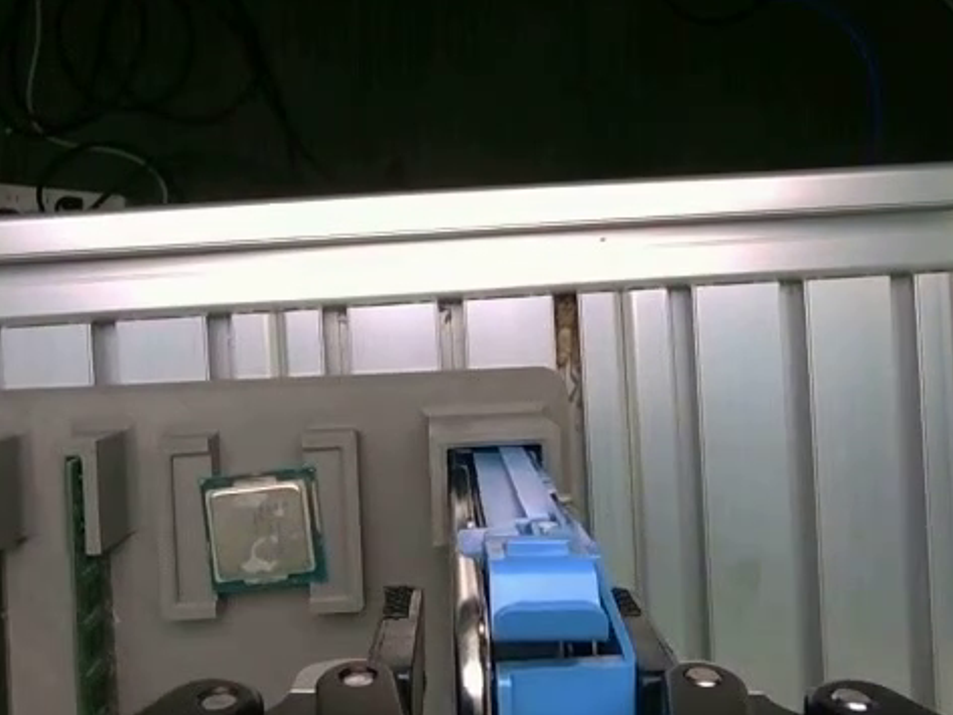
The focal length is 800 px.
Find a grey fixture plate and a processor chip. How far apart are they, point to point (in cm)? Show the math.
Grey fixture plate: at (43, 419), depth ≈ 26.2 cm
Processor chip: at (264, 530), depth ≈ 25.4 cm
Difference in the image plane ≈ 8.3 cm
Depth difference = 26.2 − 25.4 = 0.8 cm
Total distance = √(difference in the image plane² + depth difference²) = √(8.3² + 0.8²) = 8.3 cm
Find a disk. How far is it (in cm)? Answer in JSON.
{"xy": [534, 621], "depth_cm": 11.8}
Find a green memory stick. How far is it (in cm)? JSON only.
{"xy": [87, 605], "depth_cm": 24.7}
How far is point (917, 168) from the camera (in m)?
0.279
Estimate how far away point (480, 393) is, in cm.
26.8
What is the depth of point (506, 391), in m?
0.269
